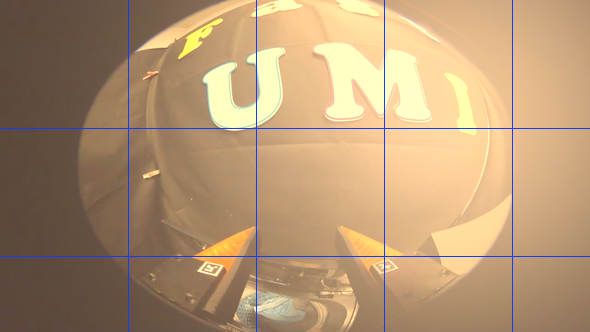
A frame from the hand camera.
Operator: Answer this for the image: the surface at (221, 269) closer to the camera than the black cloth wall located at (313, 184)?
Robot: Yes
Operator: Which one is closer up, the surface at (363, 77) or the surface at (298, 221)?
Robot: It's the surface at (363, 77).
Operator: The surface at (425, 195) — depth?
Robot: It's 38.8 centimetres away.
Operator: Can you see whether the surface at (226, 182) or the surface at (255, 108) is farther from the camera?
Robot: The surface at (226, 182) is farther.
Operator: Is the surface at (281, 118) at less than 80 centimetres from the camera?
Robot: Yes
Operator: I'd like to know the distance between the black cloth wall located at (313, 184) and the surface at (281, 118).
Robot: My estimate is 24.2 centimetres.
